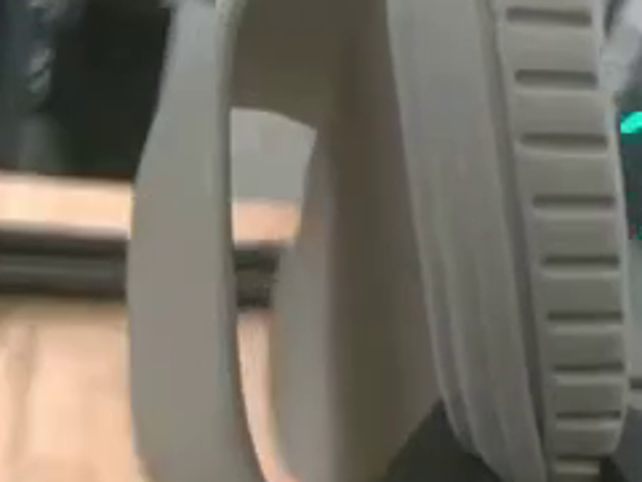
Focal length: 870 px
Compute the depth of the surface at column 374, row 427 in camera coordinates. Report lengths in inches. 5.6 in
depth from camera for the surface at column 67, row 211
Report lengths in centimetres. 72.0 cm
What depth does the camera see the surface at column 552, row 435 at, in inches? 3.2 in
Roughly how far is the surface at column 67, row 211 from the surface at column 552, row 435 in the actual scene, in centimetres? 67.8 cm
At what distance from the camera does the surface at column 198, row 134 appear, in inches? 4.8 in
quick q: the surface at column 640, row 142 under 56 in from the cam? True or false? false
